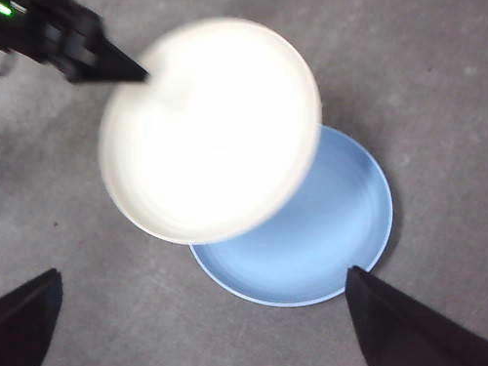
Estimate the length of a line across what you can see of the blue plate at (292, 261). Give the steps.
Actual span ≈ 18.6 cm
Opposite edges: (239, 295), (379, 167)
Span in the image = √((379 - 239)² + (295 - 167)²) = 190 px
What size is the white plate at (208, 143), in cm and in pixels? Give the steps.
Actual span ≈ 19.7 cm
Opposite edges: (138, 225), (284, 40)
Span in the image = √((284 - 138)² + (225 - 40)²) = 236 px
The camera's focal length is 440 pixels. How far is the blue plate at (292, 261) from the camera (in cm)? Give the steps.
Depth = focal length · actual span / span in the image = 440 · 18.6 / 190 = 43.1 cm
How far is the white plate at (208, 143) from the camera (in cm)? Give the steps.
Depth = focal length · actual span / span in the image = 440 · 19.7 / 236 = 36.7 cm
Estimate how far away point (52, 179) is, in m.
0.539
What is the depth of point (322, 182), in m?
0.460
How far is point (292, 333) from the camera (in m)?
0.393
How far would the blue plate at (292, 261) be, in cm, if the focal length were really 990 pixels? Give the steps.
Depth = focal length · actual span / span in the image = 990 · 18.6 / 190 = 96.9 cm
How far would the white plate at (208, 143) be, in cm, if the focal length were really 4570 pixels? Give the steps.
Depth = focal length · actual span / span in the image = 4570 · 19.7 / 236 = 381.5 cm
